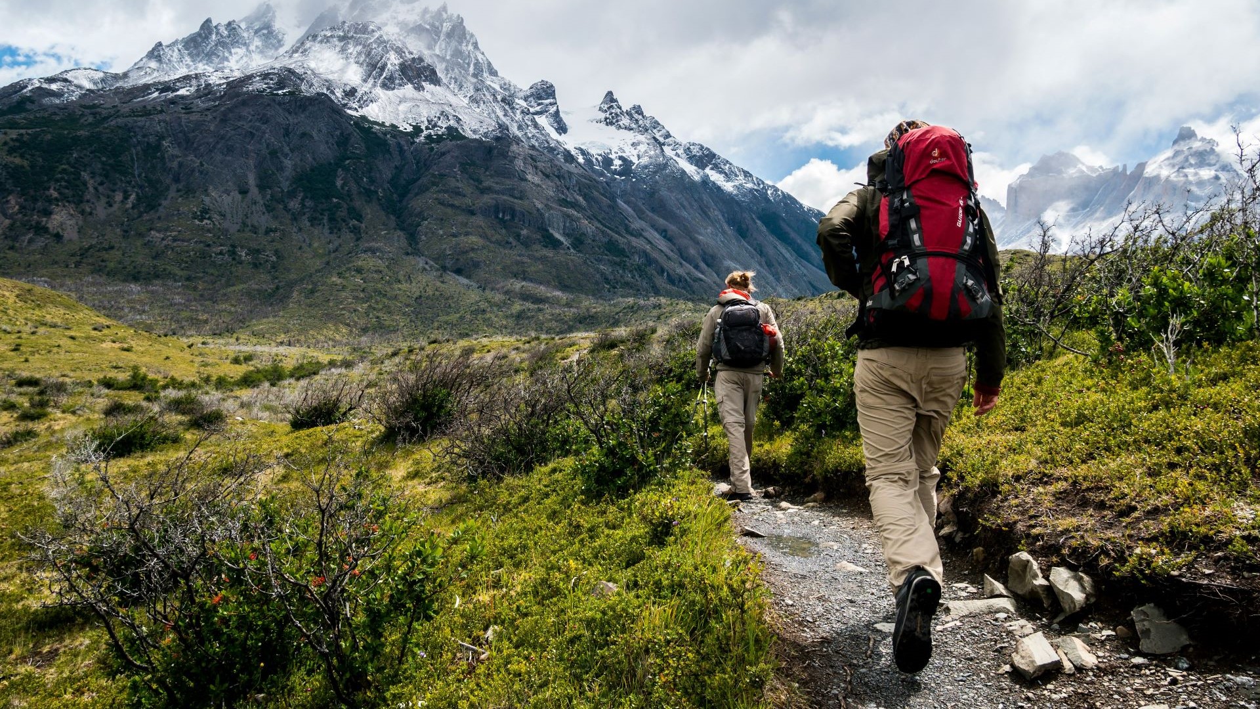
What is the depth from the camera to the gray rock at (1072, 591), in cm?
292.0
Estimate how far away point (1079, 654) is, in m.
2.582
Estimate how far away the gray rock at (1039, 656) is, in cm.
255.5
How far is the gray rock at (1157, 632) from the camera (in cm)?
254.3
